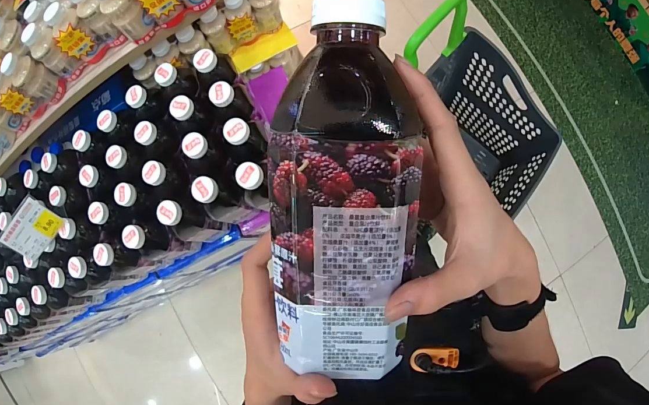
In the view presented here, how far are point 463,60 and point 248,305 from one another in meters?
1.050

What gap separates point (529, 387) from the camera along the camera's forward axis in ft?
0.875

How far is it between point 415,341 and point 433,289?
184 millimetres

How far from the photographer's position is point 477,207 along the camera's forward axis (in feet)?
0.626

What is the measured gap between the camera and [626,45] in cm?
149.1

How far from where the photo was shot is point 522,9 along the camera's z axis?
1.562 metres

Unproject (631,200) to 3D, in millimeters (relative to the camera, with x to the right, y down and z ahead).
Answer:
(1691, 28, 1439)

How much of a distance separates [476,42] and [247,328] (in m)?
0.995

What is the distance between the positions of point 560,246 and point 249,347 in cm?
165.3

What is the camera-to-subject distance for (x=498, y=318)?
0.889ft

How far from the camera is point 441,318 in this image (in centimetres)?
36.2

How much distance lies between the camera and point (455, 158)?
18.5 centimetres

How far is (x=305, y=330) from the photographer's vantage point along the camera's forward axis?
19.0cm

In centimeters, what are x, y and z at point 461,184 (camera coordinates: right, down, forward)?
(7.6, -0.9, 18.8)

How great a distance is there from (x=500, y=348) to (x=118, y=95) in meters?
1.009

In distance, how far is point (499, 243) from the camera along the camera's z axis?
7.94 inches

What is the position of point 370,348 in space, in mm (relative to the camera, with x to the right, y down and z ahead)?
(25, 84, 192)
